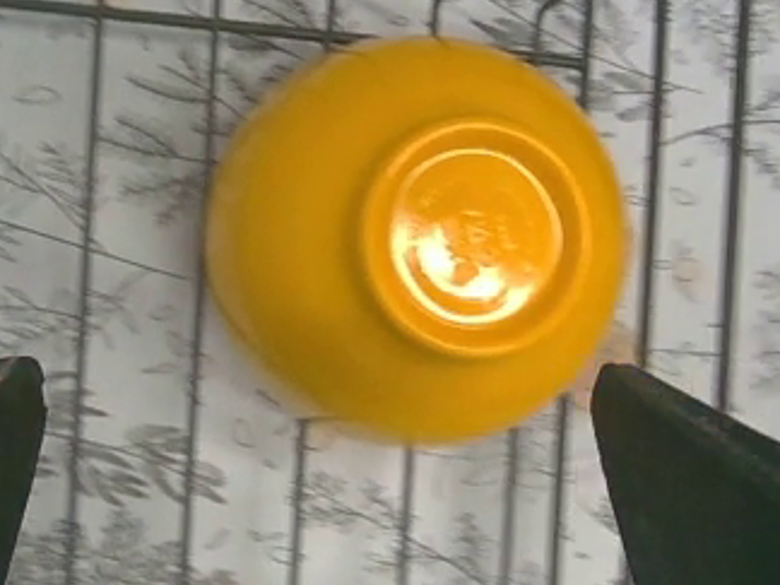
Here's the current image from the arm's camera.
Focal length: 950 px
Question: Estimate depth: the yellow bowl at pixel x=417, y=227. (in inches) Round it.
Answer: 8

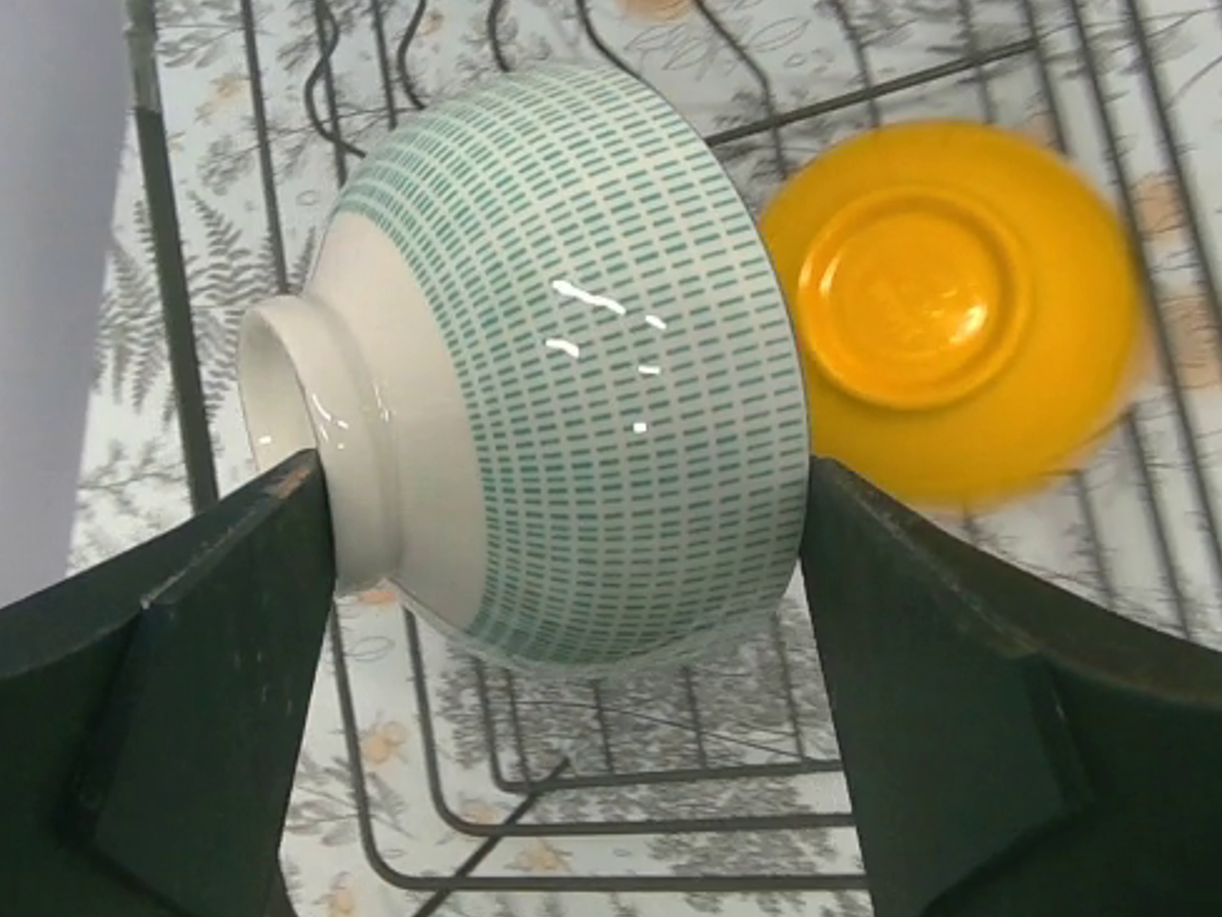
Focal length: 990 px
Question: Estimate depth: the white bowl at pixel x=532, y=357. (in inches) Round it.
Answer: 5

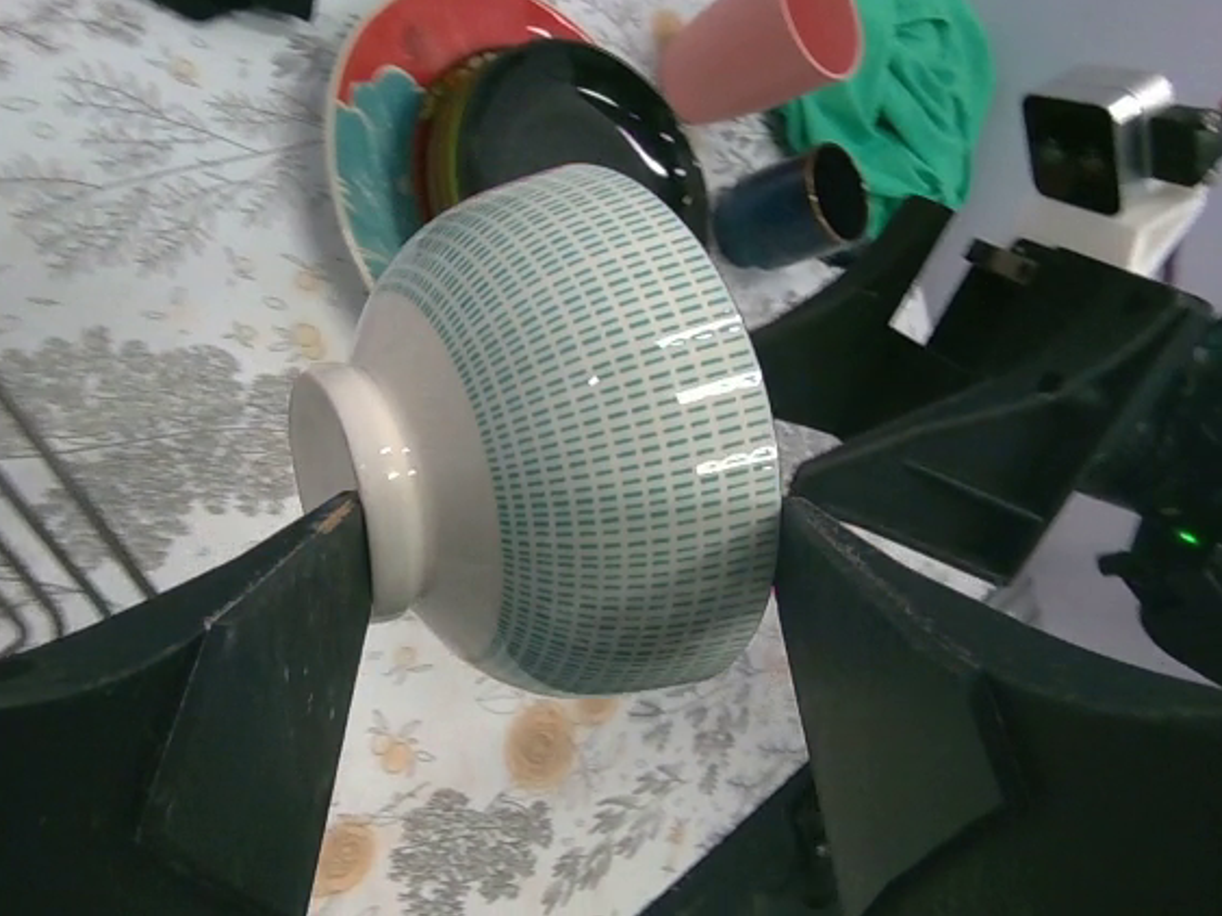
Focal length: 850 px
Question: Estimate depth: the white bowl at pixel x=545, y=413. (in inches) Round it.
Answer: 5

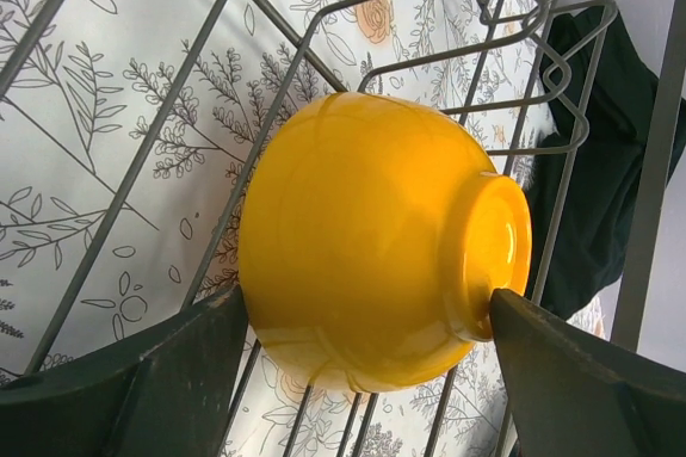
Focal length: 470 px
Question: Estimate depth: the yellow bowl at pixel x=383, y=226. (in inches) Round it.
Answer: 5

